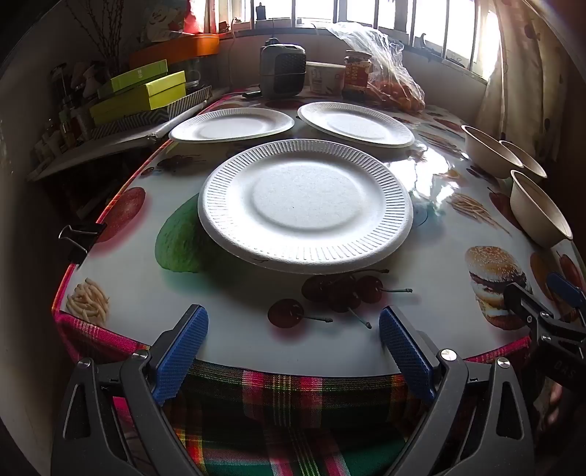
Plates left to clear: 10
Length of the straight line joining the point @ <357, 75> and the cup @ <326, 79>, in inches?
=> Roughly 3.3 in.
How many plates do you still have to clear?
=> I still have 10 plates left to clear.
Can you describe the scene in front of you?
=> I see a table with a glossy cover printed with food pictures and a plaid cloth hanging at its front edge. White plates and bowls are set out on it, with a clear plastic bag and a dark appliance-like object towards the back. There is a window behind the table and a cluttered shelf on the left.
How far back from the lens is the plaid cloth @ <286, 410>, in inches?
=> Roughly 3.5 in.
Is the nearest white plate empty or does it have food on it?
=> Empty
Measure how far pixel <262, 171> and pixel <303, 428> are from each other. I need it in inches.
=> Roughly 8.1 in.
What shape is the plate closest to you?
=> The closest plate is round.
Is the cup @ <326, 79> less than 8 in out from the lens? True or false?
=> False.
